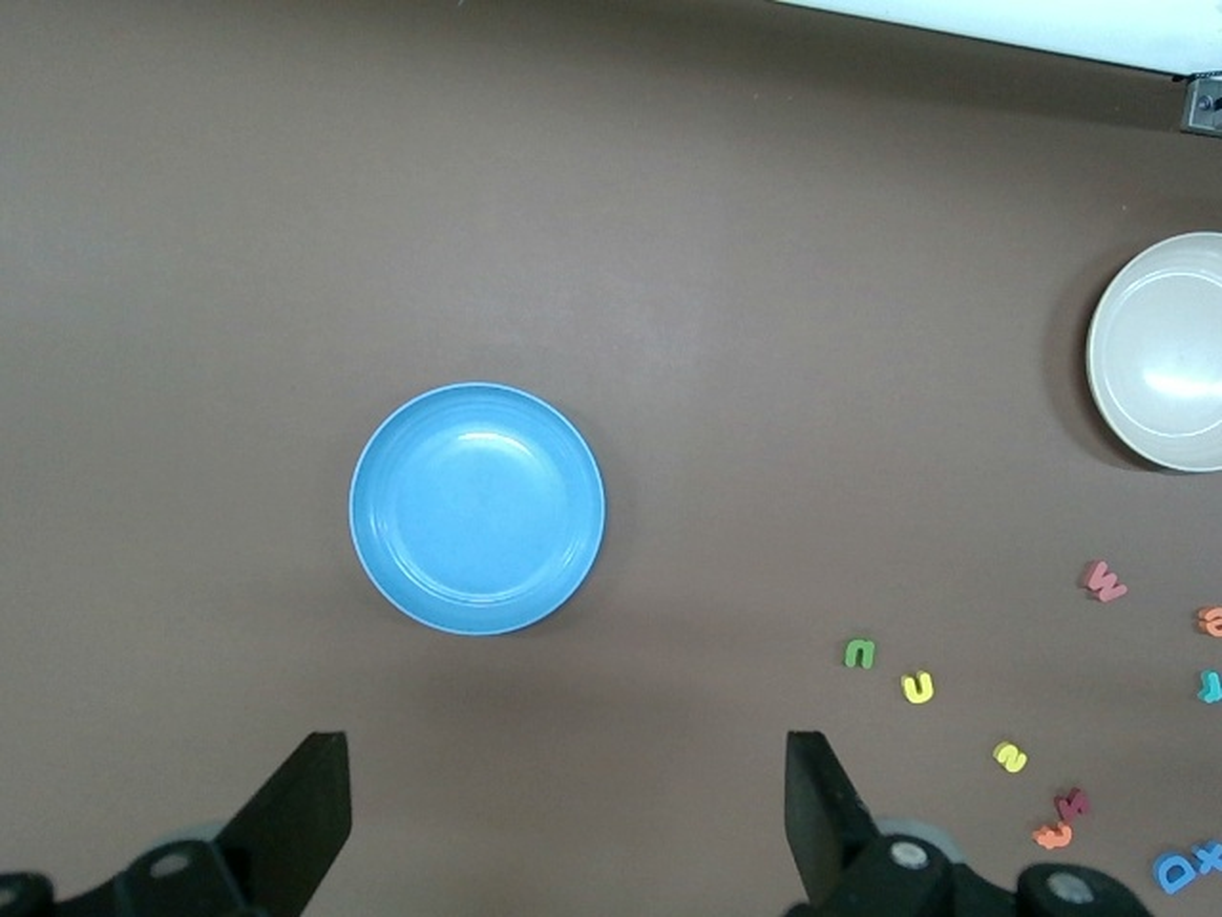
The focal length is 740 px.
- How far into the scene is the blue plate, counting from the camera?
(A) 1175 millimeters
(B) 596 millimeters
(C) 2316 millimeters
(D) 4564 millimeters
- B
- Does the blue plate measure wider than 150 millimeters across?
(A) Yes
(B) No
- A
